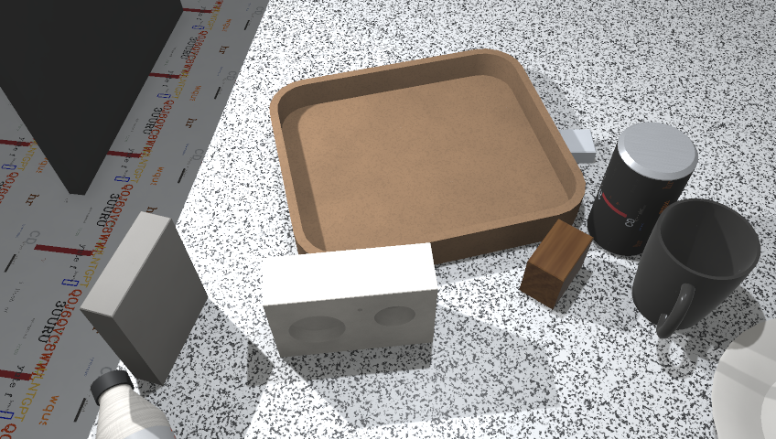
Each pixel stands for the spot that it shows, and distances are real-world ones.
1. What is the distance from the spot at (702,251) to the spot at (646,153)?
about 11 cm
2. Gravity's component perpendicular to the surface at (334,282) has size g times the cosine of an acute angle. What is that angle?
about 0°
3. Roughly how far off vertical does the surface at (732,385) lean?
about 71°
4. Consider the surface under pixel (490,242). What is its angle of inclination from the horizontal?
about 90°
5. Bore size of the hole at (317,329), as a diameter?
about 5 cm
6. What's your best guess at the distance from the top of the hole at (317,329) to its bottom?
about 1 cm
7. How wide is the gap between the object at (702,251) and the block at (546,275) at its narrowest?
about 4 cm
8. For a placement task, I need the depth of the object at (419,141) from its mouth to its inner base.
about 3 cm
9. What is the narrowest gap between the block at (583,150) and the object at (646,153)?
about 6 cm
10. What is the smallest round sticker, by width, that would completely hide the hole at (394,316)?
about 3 cm
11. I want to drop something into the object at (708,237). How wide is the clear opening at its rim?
about 7 cm
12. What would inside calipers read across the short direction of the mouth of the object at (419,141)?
about 23 cm
